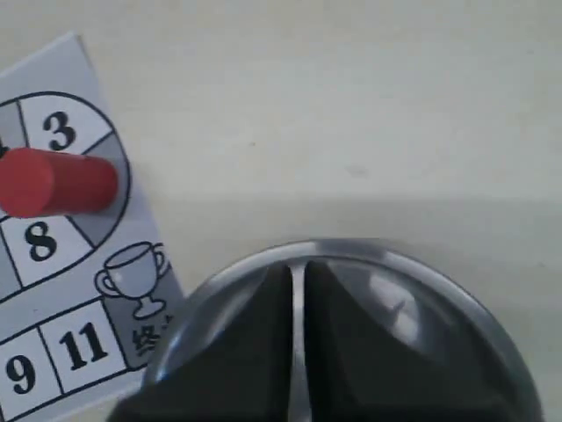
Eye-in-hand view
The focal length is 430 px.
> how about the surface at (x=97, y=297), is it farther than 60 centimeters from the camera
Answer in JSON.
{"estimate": false}
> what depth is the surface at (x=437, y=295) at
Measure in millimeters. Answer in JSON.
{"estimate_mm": 206}
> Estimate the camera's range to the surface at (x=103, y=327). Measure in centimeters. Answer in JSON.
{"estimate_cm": 25.9}
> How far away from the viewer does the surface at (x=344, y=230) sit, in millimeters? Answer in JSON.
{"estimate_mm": 233}
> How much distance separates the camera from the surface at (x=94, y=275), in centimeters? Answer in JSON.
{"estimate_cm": 26.1}
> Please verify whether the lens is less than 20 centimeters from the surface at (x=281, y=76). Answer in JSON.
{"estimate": false}
